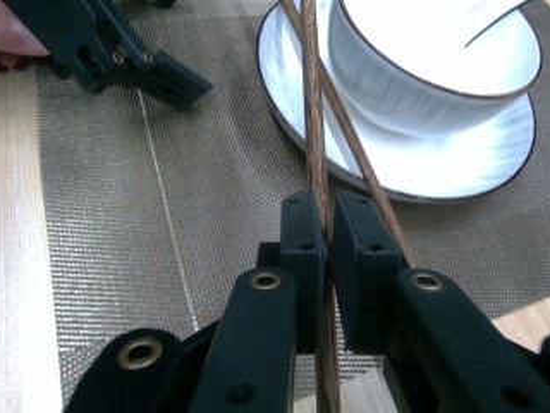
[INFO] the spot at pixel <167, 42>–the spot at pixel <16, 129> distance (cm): 10.7
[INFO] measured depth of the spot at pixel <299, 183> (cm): 21.6
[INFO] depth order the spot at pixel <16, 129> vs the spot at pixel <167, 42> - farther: spot at pixel <167, 42>
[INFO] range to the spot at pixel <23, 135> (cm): 20.2
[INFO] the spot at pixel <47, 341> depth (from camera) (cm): 15.9
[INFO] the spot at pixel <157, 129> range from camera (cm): 21.7
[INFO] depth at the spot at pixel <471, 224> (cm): 22.3
